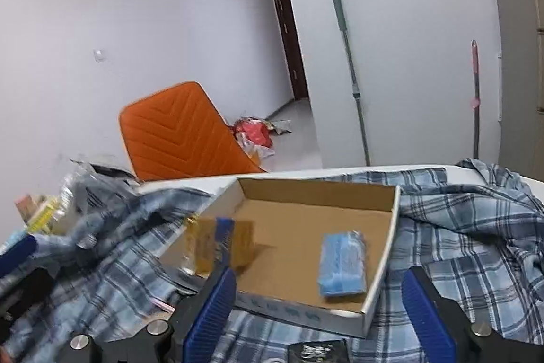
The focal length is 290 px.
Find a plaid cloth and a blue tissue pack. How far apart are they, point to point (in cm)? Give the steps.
Plaid cloth: at (495, 252), depth ≈ 26.5 cm
Blue tissue pack: at (343, 252), depth ≈ 28.1 cm
Difference in the image plane ≈ 16.7 cm
Depth difference = 28.1 − 26.5 = 1.6 cm
Straight-line distance = √(difference in the image plane² + depth difference²) = √(16.7² + 1.6²) = 16.8 cm
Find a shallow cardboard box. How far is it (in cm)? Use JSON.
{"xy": [293, 213], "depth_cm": 39.2}
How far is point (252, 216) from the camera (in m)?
0.40
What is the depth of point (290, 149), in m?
2.68
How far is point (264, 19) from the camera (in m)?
3.34
